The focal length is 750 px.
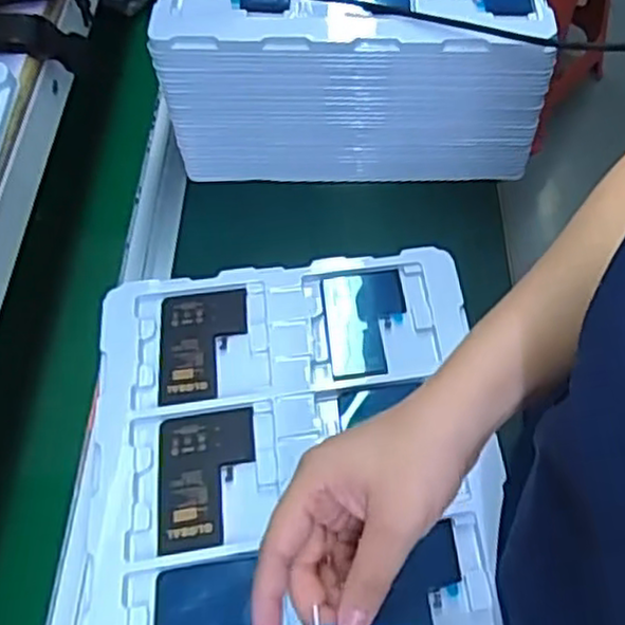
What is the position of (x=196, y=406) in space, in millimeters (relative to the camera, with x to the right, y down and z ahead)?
(-81, 65, 579)

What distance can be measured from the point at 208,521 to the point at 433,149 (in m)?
0.348

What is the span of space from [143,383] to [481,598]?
0.919 feet

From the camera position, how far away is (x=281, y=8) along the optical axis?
573mm

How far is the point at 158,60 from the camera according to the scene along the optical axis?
581 mm

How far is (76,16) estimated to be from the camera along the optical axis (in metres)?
0.541

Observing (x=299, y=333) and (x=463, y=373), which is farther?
(x=299, y=333)

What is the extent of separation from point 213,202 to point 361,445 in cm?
40.6

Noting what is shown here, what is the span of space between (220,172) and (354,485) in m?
0.405

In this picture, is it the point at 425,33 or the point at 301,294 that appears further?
the point at 301,294

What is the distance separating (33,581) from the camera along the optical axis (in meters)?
0.603

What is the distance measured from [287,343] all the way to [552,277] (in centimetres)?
26.2

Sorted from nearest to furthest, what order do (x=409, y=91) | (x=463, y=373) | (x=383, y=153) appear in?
(x=463, y=373) < (x=409, y=91) < (x=383, y=153)

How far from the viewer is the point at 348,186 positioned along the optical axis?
0.701 m

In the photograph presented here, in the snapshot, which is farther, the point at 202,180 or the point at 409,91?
the point at 202,180

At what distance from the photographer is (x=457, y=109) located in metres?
0.606

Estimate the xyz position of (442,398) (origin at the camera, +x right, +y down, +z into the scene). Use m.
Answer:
(0.066, 0.041, 0.377)

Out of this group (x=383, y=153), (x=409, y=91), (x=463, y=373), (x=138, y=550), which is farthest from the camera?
(x=383, y=153)

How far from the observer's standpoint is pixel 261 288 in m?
0.618

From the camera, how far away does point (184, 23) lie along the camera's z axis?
1.872ft

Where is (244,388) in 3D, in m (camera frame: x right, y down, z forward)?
(-0.047, 0.053, 0.582)

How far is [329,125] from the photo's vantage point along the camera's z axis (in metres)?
0.633

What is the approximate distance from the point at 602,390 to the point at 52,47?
41.0 centimetres
